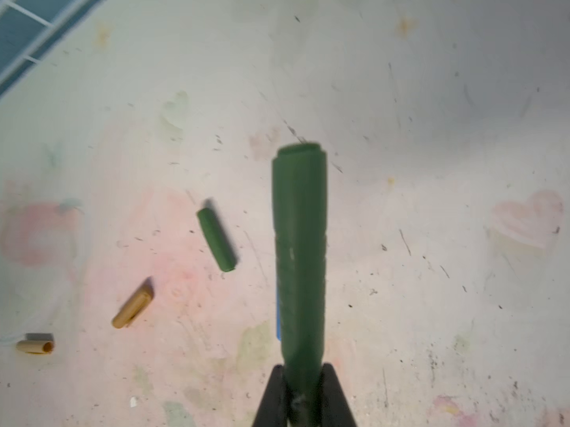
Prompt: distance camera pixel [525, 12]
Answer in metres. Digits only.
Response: 0.163

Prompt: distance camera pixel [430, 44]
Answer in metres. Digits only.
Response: 0.184

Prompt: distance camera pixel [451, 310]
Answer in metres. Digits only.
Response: 0.174

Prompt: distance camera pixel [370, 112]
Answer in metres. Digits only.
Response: 0.199

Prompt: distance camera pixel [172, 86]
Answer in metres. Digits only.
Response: 0.274

